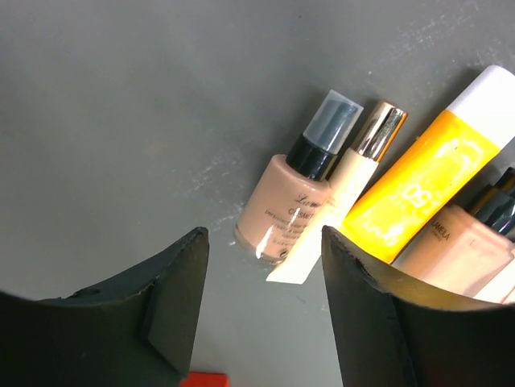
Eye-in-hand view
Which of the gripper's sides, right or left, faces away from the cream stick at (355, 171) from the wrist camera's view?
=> left
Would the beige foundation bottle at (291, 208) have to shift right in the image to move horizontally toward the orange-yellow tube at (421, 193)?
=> yes
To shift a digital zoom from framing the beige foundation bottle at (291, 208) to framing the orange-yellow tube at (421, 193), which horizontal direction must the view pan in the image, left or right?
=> right
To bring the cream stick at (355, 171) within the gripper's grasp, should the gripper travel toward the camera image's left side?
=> no
